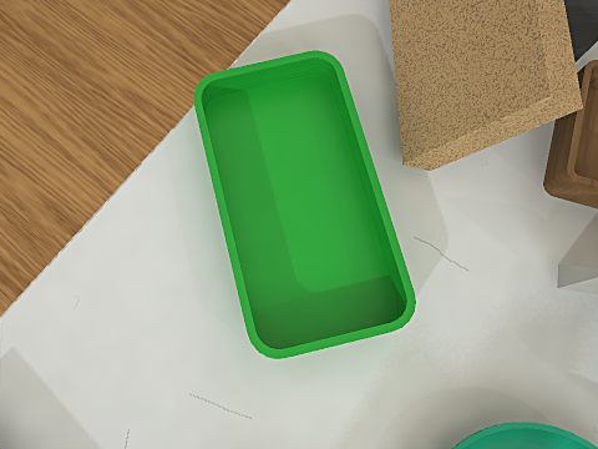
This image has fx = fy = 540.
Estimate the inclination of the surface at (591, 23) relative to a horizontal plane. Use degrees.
Roughly 90 degrees
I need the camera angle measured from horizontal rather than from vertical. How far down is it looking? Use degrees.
Roughly 75 degrees
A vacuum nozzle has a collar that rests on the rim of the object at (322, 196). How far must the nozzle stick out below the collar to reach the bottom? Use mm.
Roughly 20 mm
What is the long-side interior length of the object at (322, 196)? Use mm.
Roughly 148 mm
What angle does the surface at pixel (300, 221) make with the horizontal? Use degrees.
Roughly 0 degrees
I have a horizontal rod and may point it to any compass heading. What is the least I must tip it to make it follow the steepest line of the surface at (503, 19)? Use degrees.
Roughly 60 degrees
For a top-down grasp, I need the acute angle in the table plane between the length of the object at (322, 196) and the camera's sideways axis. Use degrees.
Roughly 75 degrees
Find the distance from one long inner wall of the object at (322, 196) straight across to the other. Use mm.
Roughly 75 mm
